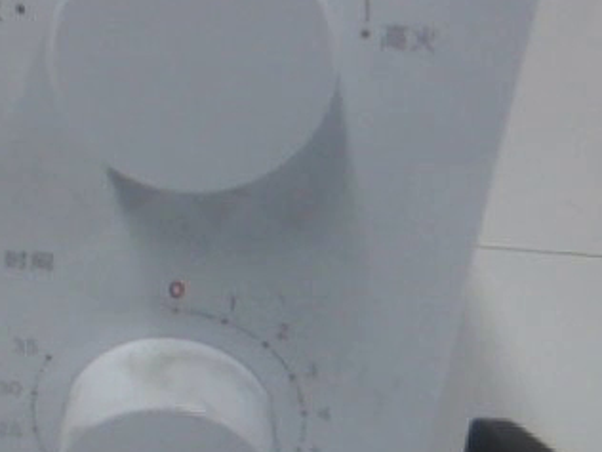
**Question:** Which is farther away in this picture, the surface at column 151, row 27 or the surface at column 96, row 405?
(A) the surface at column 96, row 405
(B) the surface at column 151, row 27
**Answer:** (A)

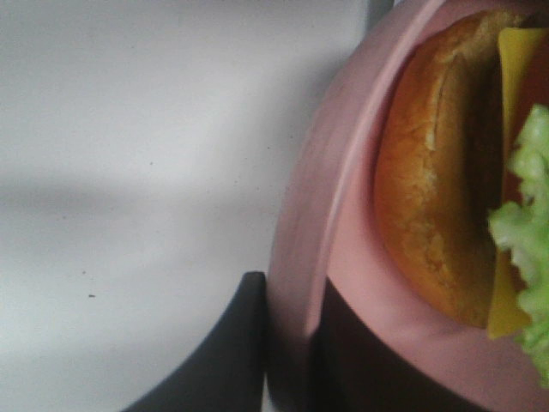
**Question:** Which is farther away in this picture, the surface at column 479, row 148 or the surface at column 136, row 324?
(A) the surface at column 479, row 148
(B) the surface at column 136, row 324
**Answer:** (B)

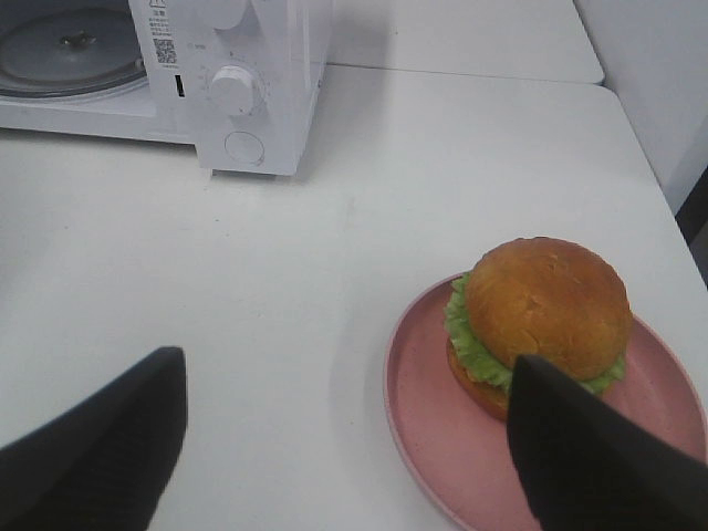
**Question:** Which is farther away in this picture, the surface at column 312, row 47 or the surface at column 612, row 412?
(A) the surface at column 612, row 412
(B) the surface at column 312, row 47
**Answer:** (B)

